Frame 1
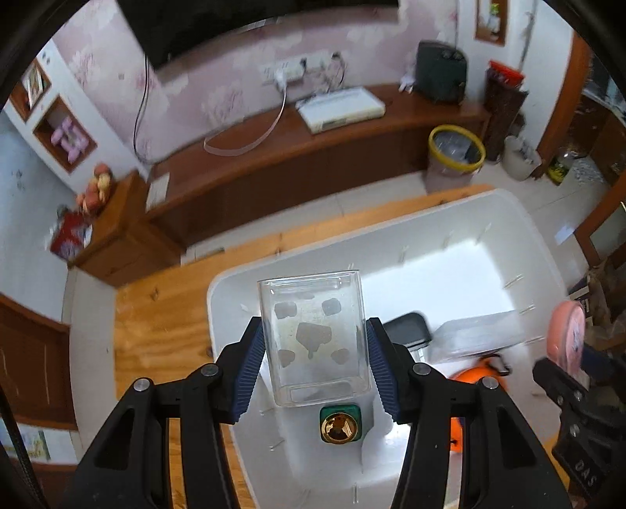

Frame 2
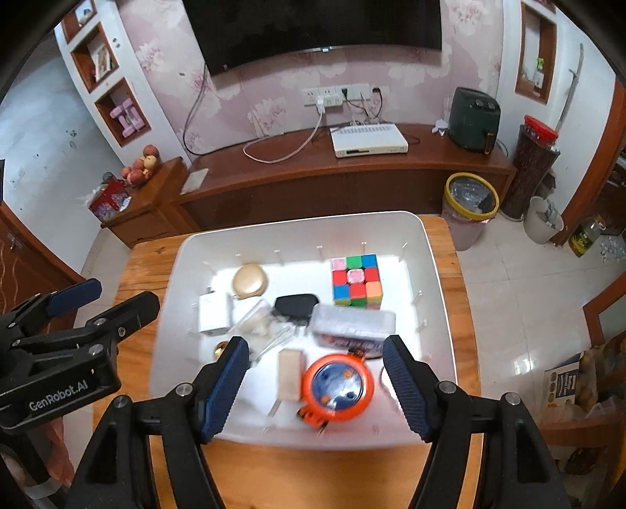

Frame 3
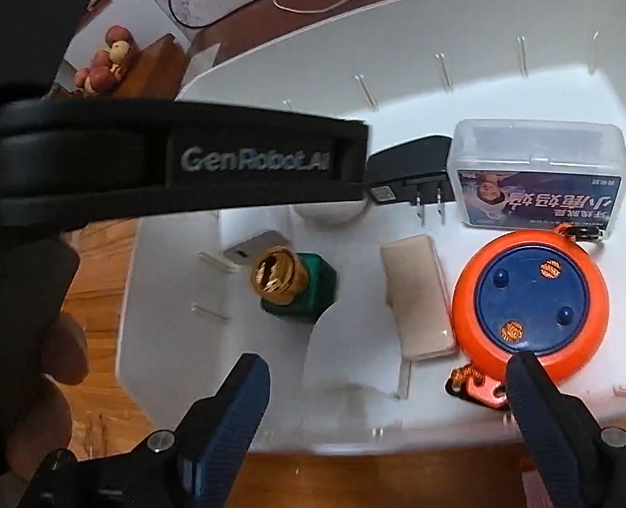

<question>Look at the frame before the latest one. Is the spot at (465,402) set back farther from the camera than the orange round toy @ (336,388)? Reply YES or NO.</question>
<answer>NO</answer>
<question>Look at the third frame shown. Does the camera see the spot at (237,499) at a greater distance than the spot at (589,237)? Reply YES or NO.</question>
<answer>YES</answer>
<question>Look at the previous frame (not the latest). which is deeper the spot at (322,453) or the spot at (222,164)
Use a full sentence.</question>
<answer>Of the spot at (322,453) and the spot at (222,164), the more remote from the camera is the spot at (222,164).</answer>
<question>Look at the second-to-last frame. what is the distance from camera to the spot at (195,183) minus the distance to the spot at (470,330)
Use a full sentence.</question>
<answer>The additional distance from the camera to the spot at (195,183), beyond the spot at (470,330), is 0.789 meters.</answer>
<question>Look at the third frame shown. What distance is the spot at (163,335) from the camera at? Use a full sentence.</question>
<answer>The picture puts the spot at (163,335) at a depth of 0.219 meters.</answer>
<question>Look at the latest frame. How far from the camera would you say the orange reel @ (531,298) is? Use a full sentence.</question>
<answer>The orange reel @ (531,298) lies at roughly 0.155 meters from the camera.</answer>
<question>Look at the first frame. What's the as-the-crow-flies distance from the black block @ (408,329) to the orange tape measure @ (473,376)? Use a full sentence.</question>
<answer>The actual distance between the black block @ (408,329) and the orange tape measure @ (473,376) is close to 0.081 meters.</answer>
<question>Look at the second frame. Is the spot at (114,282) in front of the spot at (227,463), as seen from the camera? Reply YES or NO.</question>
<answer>NO</answer>
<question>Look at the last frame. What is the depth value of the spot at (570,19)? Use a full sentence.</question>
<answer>The distance between the camera and the spot at (570,19) comes out to 0.186 meters.</answer>
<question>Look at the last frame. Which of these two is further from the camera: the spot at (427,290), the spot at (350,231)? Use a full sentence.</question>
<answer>Given the spot at (427,290) and the spot at (350,231), the farther one from the lens is the spot at (350,231).</answer>
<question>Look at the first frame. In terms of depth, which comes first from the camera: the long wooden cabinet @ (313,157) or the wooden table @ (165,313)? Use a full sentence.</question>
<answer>Comparing how far the long wooden cabinet @ (313,157) and the wooden table @ (165,313) are from the camera, the nearer is the wooden table.</answer>
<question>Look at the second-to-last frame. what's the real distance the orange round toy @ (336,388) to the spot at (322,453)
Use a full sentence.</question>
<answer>From the orange round toy @ (336,388) to the spot at (322,453) it is 0.089 meters.</answer>
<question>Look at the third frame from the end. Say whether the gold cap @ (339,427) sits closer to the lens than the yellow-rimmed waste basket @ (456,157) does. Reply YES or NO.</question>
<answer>YES</answer>
